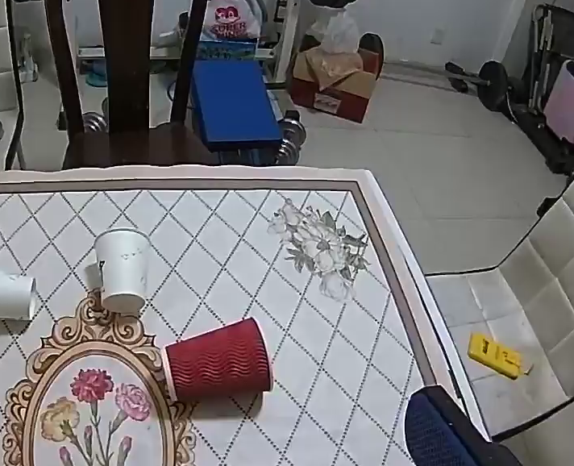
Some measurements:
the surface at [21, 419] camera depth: 0.5 m
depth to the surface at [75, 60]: 1.2 m
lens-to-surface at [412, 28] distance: 2.7 m
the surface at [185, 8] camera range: 2.2 m
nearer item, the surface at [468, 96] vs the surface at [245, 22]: The surface at [245, 22]
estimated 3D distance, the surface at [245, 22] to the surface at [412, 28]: 1.1 m
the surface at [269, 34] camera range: 2.3 m
